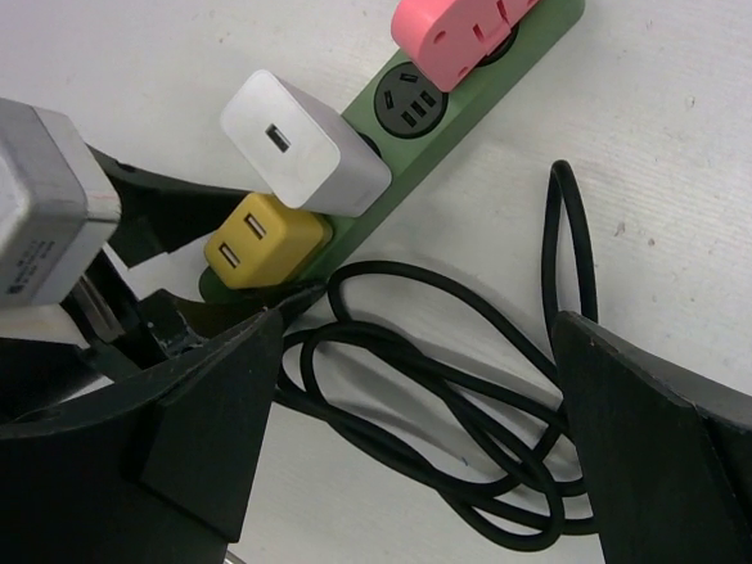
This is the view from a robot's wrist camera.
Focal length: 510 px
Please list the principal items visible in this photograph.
The photograph shows a green power strip, white, yellow and pink plugs, a black cable, and parts of a robotic gripper.
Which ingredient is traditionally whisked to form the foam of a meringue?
Egg whites
left or right to line up w/ the pink plug at pixel (469, 4)? Return JSON.
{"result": "right"}
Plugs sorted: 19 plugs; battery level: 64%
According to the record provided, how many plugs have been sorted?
The record states that 19 plugs have been sorted.
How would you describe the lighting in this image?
Soft and fairly even
How far off is the pink plug at pixel (469, 4) from whoever took this picture in metres? Return JSON.
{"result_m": 0.177}
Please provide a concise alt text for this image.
A robotic gripper reaches towards plugs on a power strip beside a coiled cable on a pale surface.
